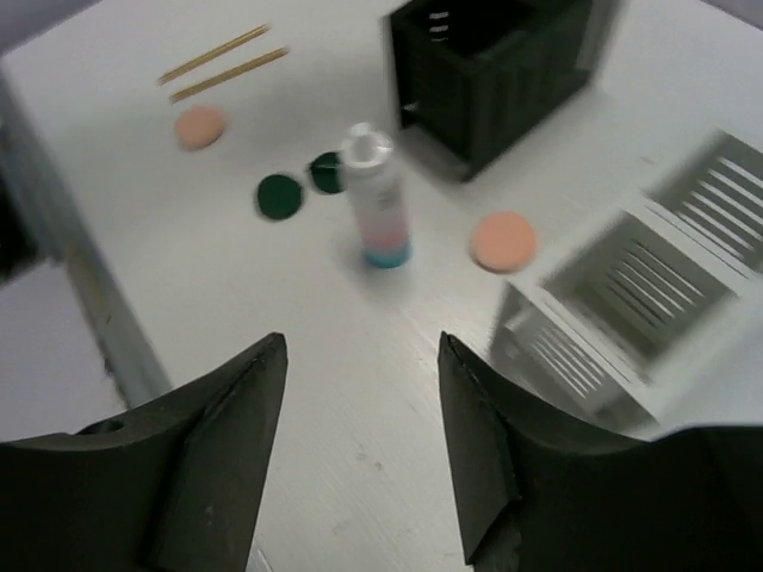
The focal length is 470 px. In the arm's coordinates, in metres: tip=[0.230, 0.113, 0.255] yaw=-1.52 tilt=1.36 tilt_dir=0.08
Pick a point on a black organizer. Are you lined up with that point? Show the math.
Black organizer: at (483, 68)
Going straight down, the gripper lands at: (411, 454)
Gap right in the image ~ 0.071 m
Gap up in the image ~ 0.278 m
Image right, in the arm's axes = (cos(yaw), sin(yaw)) = (cos(-1.52), sin(-1.52)) = (0.051, -0.999)
Image up, in the arm's axes = (-sin(yaw), cos(yaw)) = (0.999, 0.051)
Move = gap right * image right + gap up * image up = 0.071 * (0.051, -0.999) + 0.278 * (0.999, 0.051) = (0.281, -0.057) m
Target = tip + move = (0.230, 0.113) + (0.281, -0.057) = (0.511, 0.056) m
Length of the move = sqrt(0.281**2 + (-0.057)**2) = 0.287 m
Lined up (within 0.02 m)? 0.287 >= 0.02, so no
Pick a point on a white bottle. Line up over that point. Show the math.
White bottle: at (370, 172)
Going straight down, the gripper lands at: (411, 454)
Gap right in the image ~ -0.017 m
Gap up in the image ~ 0.171 m
Image right, in the arm's axes = (cos(yaw), sin(yaw)) = (cos(-1.52), sin(-1.52)) = (0.051, -0.999)
Image up, in the arm's axes = (-sin(yaw), cos(yaw)) = (0.999, 0.051)
Move = gap right * image right + gap up * image up = -0.017 * (0.051, -0.999) + 0.171 * (0.999, 0.051) = (0.170, 0.026) m
Target = tip + move = (0.230, 0.113) + (0.170, 0.026) = (0.400, 0.139) m
Length of the move = sqrt(0.170**2 + 0.026**2) = 0.172 m
Lined up before the move (within 0.02 m)? 0.172 >= 0.02, so no
